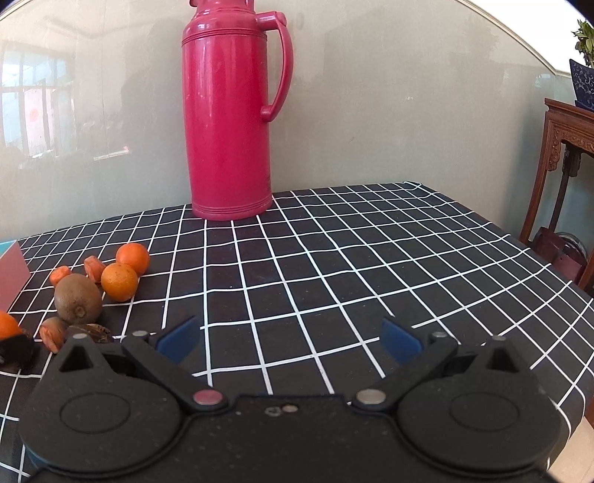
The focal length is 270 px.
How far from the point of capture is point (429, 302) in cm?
23.7

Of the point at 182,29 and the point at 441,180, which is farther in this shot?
the point at 441,180

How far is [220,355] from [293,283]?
0.11 metres

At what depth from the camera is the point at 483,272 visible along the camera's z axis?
0.27m

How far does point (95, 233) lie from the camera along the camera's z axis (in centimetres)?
37.0

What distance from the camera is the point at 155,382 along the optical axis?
62mm

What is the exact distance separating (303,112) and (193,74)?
0.734 feet

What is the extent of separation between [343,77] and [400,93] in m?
0.14

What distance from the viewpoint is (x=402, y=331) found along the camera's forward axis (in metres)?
0.10

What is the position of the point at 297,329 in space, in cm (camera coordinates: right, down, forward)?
(0.5, 6.1, 21.5)

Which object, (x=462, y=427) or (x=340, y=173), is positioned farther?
(x=340, y=173)

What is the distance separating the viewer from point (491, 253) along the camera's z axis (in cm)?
30.8

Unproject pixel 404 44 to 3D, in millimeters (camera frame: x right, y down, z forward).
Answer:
(244, -448, 433)

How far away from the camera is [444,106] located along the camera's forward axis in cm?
52.4

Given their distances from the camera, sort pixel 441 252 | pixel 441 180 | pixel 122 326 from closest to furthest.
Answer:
pixel 122 326 → pixel 441 252 → pixel 441 180

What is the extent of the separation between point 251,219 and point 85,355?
1.122 ft

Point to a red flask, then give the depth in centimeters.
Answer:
(232, 111), 33.4 centimeters

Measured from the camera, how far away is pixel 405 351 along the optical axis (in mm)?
99
